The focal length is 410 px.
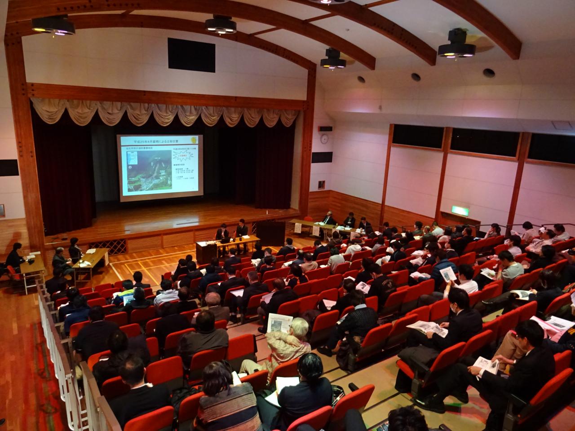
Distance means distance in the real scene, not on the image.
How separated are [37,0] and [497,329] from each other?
29.6 feet

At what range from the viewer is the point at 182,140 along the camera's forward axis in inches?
536

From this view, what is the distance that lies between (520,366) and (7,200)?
33.9 ft

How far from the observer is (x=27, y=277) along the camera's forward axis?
350 inches

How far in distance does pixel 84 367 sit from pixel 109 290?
3958 mm

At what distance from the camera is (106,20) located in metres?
9.79

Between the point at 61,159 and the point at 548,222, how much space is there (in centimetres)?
1224

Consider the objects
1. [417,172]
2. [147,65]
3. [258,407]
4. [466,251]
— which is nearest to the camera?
[258,407]

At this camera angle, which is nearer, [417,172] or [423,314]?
[423,314]

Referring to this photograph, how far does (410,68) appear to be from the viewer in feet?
34.8

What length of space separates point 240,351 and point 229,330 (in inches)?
65.6

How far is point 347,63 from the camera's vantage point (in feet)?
39.8

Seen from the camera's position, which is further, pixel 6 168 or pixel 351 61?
pixel 351 61

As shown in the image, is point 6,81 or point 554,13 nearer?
point 554,13

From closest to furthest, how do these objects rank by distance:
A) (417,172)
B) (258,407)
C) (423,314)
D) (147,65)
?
(258,407) → (423,314) → (147,65) → (417,172)

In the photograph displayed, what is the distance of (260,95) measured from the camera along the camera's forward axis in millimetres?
12719

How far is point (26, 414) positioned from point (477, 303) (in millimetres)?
5578

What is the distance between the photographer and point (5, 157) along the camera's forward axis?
923 cm

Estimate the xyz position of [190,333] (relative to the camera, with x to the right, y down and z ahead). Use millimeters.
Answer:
(-962, 1172, 4121)

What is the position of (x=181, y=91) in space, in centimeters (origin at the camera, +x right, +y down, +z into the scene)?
(-291, -339, 1135)

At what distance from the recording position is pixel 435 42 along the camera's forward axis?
9.33 meters

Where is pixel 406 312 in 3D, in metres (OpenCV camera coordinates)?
(1.67, 1.36, 5.80)

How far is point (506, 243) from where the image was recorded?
8.52m
